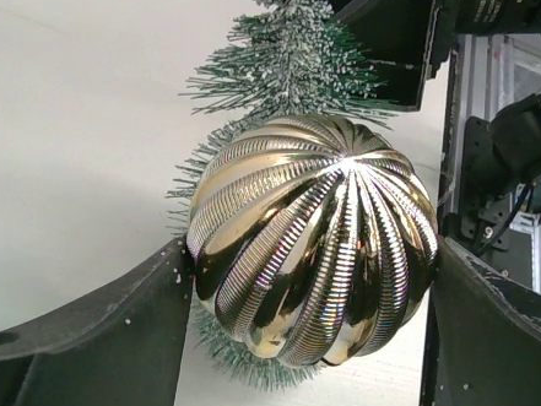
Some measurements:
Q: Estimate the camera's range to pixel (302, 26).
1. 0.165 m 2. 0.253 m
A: 1. 0.165 m
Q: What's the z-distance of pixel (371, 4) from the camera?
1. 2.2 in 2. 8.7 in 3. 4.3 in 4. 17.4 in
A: 2. 8.7 in
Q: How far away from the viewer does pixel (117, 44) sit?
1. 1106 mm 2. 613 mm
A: 2. 613 mm
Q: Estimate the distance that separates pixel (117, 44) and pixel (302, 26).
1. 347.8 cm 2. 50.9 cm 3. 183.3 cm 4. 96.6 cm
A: 2. 50.9 cm
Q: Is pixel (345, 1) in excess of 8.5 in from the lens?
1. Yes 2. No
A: 1. Yes
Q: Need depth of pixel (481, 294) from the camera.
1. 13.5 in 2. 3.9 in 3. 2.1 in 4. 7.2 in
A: 2. 3.9 in
